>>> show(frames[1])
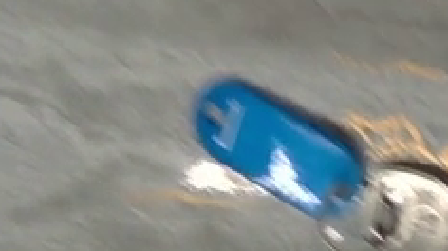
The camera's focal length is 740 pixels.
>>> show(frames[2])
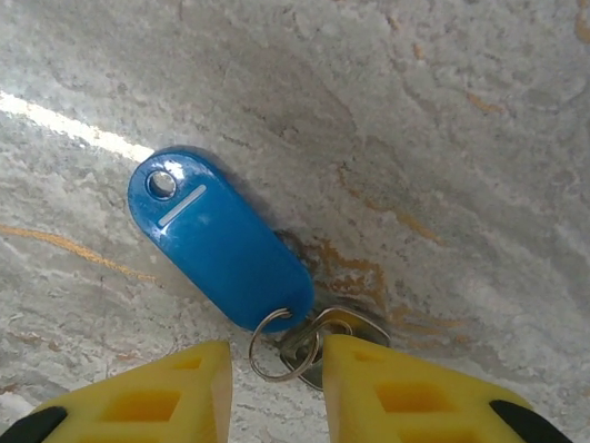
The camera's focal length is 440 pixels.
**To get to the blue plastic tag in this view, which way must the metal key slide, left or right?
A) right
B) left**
B

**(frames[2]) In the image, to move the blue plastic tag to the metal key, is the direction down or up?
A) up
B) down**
B

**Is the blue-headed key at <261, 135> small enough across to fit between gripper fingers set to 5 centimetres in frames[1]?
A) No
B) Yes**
B

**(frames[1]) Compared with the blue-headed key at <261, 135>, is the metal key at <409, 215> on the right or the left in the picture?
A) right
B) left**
A

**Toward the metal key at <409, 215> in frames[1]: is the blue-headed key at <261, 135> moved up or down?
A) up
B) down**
B

